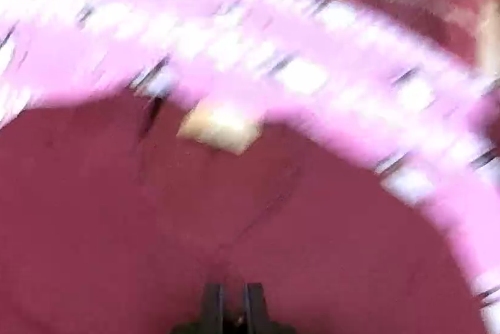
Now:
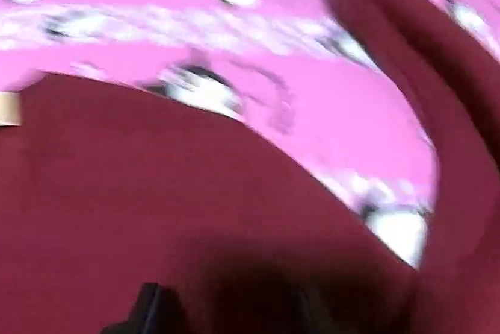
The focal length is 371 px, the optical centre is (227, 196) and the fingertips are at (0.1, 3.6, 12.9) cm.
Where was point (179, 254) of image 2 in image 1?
[351, 302]
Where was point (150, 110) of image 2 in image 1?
[363, 186]
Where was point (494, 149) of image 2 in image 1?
out of view
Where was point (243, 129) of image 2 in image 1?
[422, 223]
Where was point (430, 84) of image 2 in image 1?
out of view
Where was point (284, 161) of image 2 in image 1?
[443, 254]
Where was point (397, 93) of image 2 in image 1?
out of view
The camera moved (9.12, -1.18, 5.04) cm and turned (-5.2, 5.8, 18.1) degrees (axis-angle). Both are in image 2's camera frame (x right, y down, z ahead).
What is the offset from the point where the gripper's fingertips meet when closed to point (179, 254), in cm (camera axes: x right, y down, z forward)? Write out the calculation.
Same point in image 1: (351, 302)
Lens distortion: too large to triangulate
Depth ≈ 14.3 cm
Right of the camera = (x - centre x) × depth / focal length = (179 - 227) × 14.3 / 371 = -1.9 cm
Down from the camera = (y - centre y) × depth / focal length = (254 - 196) × 14.3 / 371 = 2.2 cm
Offset = (right, down, depth) - fingertips = (-1.9, 2.2, 14.3) - (0.1, 3.6, 12.9) = (-2.0, -1.4, 1.4) cm
Between the fingers? no
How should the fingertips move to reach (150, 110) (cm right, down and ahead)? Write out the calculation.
Same point in image 1: (363, 186)
Lens distortion: too large to triangulate
Depth ≈ 15.6 cm
Right of the camera = (x - centre x) × depth / focal length = (150 - 227) × 15.6 / 371 = -3.2 cm
Down from the camera = (y - centre y) × depth / focal length = (110 - 196) × 15.6 / 371 = -3.6 cm
Offset = (right, down, depth) - fingertips = (-3.2, -3.6, 15.6) - (0.1, 3.6, 12.9) = (-3.3, -7.2, 2.7) cm
Between the fingers? no
